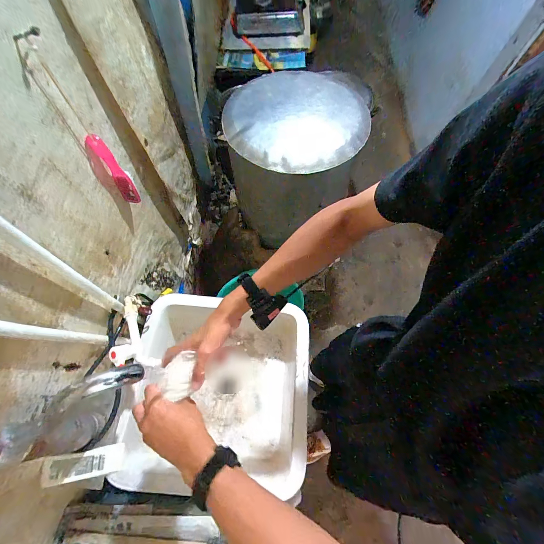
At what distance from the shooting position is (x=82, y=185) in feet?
1.713

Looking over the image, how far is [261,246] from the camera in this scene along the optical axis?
1118 millimetres

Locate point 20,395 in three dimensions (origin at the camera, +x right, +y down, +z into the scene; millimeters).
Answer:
(-391, 192, 414)

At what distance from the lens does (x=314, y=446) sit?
3.694 feet

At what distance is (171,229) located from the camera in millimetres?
985

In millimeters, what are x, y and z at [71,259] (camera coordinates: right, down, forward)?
(-378, -23, 501)

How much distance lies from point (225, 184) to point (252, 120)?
0.719m

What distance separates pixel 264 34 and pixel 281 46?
10.7cm

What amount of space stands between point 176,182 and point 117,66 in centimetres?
39.8

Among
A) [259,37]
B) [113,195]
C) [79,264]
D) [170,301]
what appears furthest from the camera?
[259,37]

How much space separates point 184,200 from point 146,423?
836 mm

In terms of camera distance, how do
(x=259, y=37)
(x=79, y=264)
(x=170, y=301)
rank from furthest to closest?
1. (x=259, y=37)
2. (x=170, y=301)
3. (x=79, y=264)

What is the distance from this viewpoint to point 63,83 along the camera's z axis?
0.457 meters

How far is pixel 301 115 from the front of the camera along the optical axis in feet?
2.548

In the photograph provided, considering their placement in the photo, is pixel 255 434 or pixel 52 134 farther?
pixel 255 434

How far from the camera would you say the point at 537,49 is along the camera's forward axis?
1.161m

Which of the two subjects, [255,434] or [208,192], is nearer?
[255,434]

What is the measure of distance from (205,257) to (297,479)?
3.172 feet

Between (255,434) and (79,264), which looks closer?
(79,264)

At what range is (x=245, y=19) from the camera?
4.494ft

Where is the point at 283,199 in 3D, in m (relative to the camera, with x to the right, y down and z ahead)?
(0.042, -0.267, 0.984)

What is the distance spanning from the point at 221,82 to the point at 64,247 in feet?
4.707

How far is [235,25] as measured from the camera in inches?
56.50
